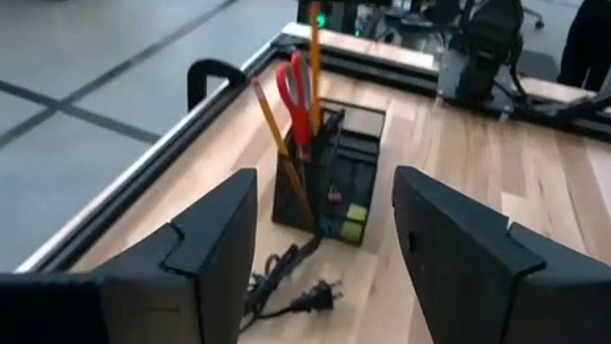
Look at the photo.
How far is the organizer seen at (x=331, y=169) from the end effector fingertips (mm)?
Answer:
365 millimetres
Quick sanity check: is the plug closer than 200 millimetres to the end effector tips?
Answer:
no
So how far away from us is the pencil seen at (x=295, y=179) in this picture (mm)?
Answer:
446 millimetres
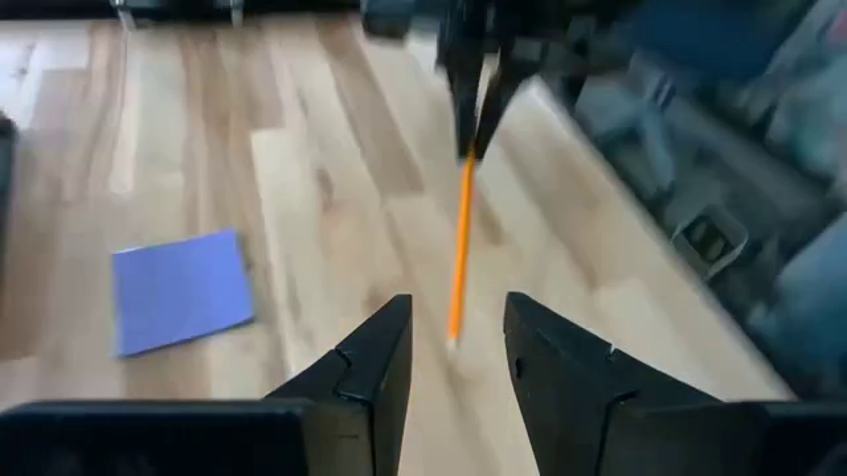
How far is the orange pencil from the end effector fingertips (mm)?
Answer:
214 millimetres
